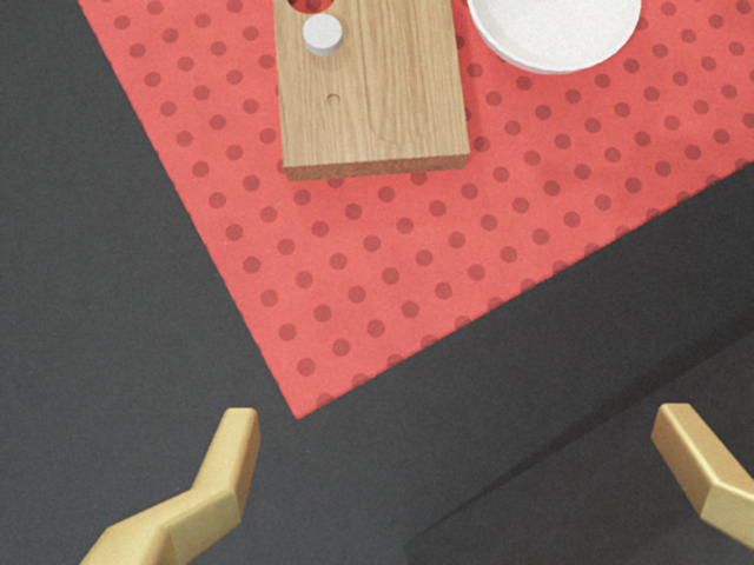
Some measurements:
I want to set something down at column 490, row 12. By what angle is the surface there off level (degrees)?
35°

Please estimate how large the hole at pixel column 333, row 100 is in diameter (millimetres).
11 millimetres

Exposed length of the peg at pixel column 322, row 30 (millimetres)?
11 millimetres

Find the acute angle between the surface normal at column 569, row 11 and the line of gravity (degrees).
3°

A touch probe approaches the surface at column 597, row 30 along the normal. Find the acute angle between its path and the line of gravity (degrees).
41°

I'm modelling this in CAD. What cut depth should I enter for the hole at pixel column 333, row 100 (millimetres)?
3 millimetres

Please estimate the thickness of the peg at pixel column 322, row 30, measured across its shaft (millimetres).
31 millimetres

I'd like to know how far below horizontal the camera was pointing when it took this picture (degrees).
78°

